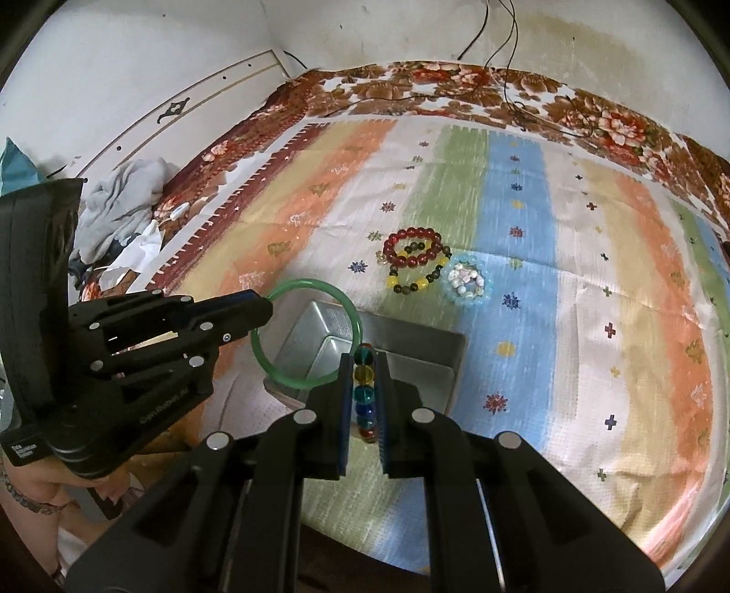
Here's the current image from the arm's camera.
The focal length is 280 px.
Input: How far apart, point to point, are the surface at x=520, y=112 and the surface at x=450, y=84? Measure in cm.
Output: 26.3cm
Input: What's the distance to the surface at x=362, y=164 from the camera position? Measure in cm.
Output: 49.2cm
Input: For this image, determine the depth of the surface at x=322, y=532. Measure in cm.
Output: 18.5cm
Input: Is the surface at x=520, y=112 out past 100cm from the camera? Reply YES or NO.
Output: NO
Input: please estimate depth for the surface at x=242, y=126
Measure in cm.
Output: 77.0cm
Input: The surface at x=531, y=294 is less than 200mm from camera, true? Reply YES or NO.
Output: NO
